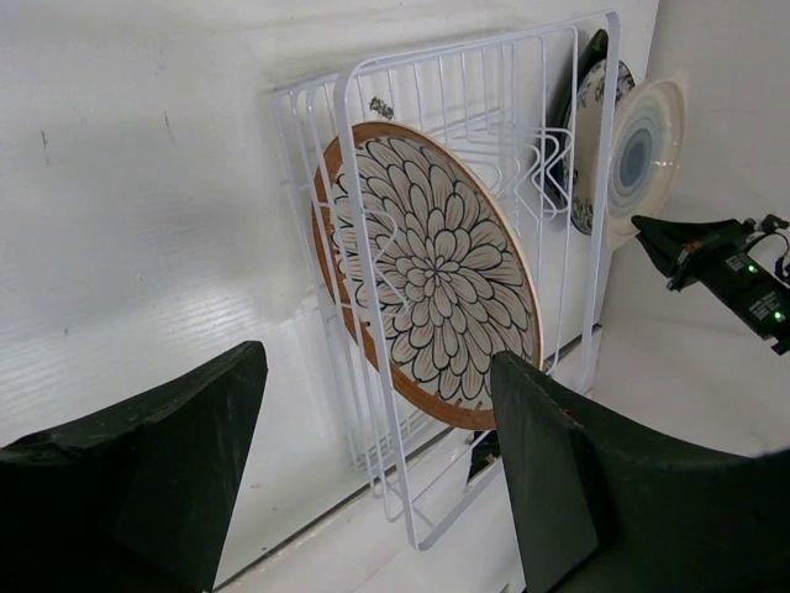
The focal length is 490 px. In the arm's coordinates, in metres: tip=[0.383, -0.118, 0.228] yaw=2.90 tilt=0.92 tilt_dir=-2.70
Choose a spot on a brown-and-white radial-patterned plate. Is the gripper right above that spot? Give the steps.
Brown-and-white radial-patterned plate: at (453, 283)
Going straight down, the gripper lands at: (134, 239)
Gap right in the picture ~ 0.147 m
Gap up in the picture ~ -0.031 m
Picture right, in the arm's axes = (cos(yaw), sin(yaw)) = (cos(2.90), sin(2.90)) = (-0.971, 0.239)
Picture up, in the arm's axes = (-sin(yaw), cos(yaw)) = (-0.239, -0.971)
Move = gap right * picture right + gap up * picture up = 0.147 * (-0.971, 0.239) + (-0.031) * (-0.239, -0.971) = (-0.135, 0.065) m
New position = tip + move = (0.383, -0.118) + (-0.135, 0.065) = (0.248, -0.053) m
Length of the move = sqrt((-0.135)**2 + 0.065**2) = 0.150 m
Lined up (within 0.02 m)? 0.150 >= 0.02, so no
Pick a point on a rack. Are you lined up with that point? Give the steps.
Rack: at (478, 95)
Going straight down, the gripper lands at: (134, 239)
Gap right in the picture ~ 0.333 m
Gap up in the picture ~ 0.091 m
Picture right, in the arm's axes = (cos(yaw), sin(yaw)) = (cos(2.90), sin(2.90)) = (-0.971, 0.239)
Picture up, in the arm's axes = (-sin(yaw), cos(yaw)) = (-0.239, -0.971)
Move = gap right * picture right + gap up * picture up = 0.333 * (-0.971, 0.239) + 0.091 * (-0.239, -0.971) = (-0.345, -0.009) m
New position = tip + move = (0.383, -0.118) + (-0.345, -0.009) = (0.038, -0.127) m
Length of the move = sqrt((-0.345)**2 + (-0.009)**2) = 0.345 m
Lined up (within 0.02 m)? 0.345 >= 0.02, so no
